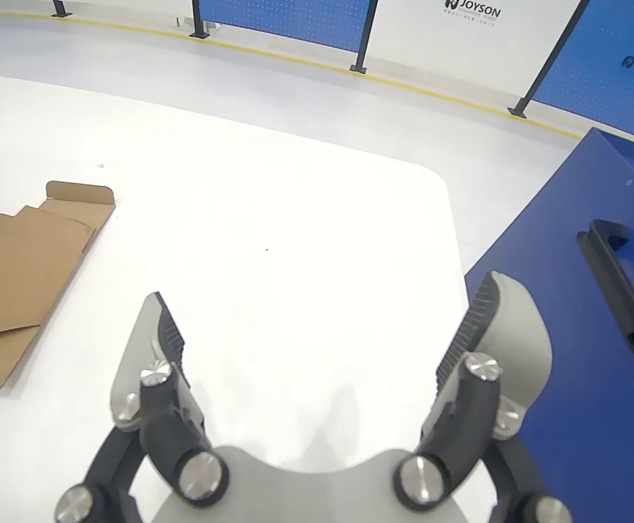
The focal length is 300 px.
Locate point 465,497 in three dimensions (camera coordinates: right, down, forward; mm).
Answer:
(110, 172, 208)

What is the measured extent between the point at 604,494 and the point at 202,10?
354.5 cm

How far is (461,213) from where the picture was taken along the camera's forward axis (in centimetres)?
166.3

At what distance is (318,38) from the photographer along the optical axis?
2.552 m

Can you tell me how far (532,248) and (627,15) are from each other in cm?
302.0

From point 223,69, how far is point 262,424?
9.038ft

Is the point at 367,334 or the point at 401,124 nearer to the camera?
the point at 367,334

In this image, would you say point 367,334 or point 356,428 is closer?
point 356,428

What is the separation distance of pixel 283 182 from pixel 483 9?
109.47 inches

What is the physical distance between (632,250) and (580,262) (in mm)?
45

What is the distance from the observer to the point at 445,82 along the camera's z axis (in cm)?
261.8

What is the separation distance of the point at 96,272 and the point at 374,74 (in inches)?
118.75

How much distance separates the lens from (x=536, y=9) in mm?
2080

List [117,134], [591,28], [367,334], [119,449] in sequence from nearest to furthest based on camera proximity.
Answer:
[119,449]
[367,334]
[117,134]
[591,28]

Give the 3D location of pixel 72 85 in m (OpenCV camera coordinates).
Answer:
(-1.628, -1.194, 1.898)

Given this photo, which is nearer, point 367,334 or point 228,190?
point 367,334

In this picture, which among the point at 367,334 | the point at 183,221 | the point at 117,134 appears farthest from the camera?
the point at 117,134

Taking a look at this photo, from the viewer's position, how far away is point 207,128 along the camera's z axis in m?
0.466

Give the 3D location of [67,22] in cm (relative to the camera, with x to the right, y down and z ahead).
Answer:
(-237.5, -229.2, 262.9)

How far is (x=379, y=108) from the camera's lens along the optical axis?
2305 mm

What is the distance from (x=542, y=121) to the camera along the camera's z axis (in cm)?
264.8

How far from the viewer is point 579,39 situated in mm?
2138

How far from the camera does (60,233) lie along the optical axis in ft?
0.974
